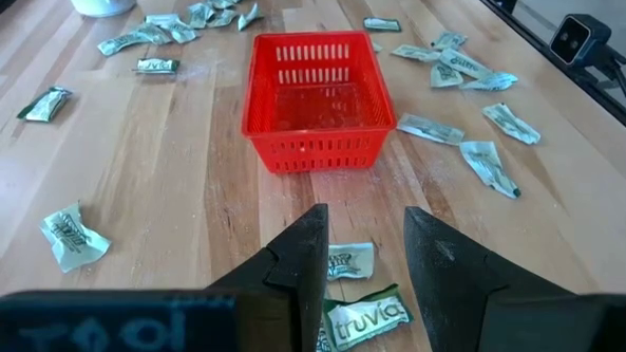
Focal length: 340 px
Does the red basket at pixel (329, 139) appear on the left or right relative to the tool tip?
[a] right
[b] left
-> b
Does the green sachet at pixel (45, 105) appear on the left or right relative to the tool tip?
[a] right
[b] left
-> b
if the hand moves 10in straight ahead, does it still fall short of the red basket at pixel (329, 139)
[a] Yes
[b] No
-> b
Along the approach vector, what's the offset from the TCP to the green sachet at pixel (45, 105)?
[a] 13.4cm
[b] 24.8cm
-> b
